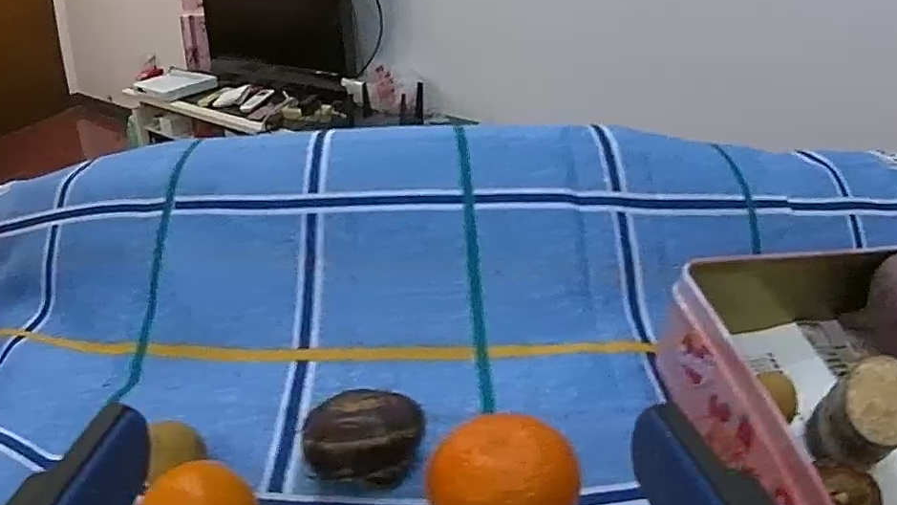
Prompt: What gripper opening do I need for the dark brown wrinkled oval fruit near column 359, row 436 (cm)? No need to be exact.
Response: 4 cm

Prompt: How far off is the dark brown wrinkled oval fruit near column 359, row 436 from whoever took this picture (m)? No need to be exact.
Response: 0.18 m

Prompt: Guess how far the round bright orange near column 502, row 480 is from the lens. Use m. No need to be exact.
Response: 0.15 m

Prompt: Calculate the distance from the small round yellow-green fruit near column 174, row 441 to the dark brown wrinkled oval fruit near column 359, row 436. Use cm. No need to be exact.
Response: 7 cm

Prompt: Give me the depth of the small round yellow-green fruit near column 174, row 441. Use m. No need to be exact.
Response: 0.18 m

